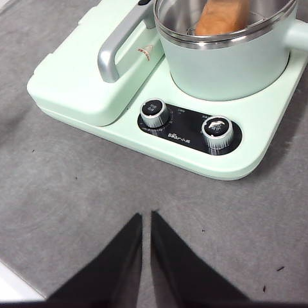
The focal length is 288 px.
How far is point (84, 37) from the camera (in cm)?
46.2
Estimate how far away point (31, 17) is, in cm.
75.0
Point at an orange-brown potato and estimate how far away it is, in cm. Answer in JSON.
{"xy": [221, 16], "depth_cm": 31.5}
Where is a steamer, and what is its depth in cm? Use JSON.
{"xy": [223, 60], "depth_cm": 30.5}
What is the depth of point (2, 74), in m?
0.642
